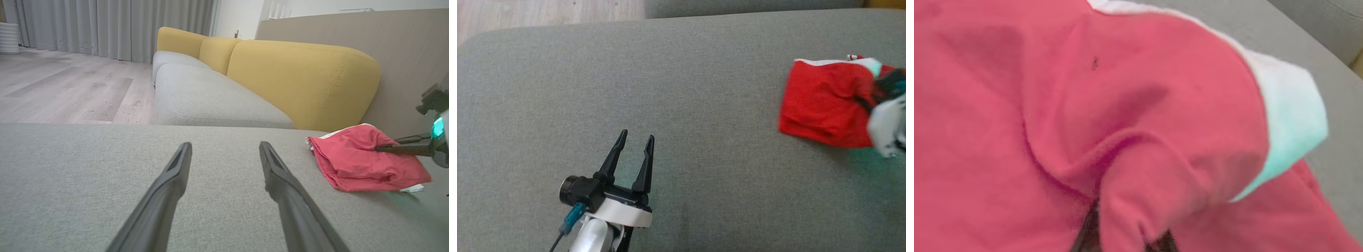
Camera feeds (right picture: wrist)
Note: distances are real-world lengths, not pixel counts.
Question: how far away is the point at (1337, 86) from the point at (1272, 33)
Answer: 7.2 cm

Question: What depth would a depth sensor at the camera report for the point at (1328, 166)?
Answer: Roughly 25.0 cm from the viewpoint.

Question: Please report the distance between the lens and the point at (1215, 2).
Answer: That's 27.6 cm.

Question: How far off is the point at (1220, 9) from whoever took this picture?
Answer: It's roughly 27.5 cm from the lens.

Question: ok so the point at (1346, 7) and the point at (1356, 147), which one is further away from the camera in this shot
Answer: The point at (1346, 7) is the more distant one.

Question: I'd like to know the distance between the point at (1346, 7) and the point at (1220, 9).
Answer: My estimate is 23.7 cm.

